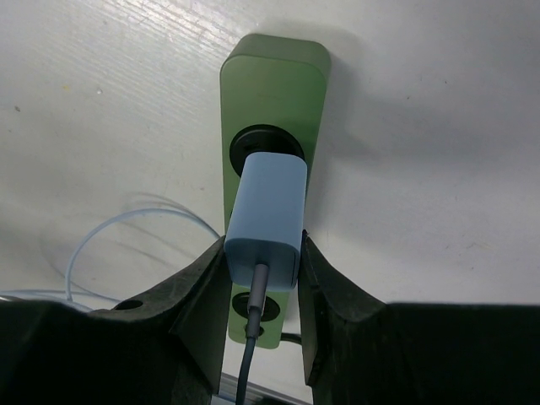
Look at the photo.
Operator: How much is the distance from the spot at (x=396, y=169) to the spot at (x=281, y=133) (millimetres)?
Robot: 75 mm or so.
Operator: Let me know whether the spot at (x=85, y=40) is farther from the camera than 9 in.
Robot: Nope.
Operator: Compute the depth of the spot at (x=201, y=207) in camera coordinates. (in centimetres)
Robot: That's 23.1 cm.
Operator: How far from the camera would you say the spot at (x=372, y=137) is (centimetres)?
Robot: About 17.4 cm from the camera.
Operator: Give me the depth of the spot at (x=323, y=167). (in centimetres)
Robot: 19.2 cm from the camera.
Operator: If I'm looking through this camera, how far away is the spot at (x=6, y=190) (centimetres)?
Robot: Approximately 25.7 cm.
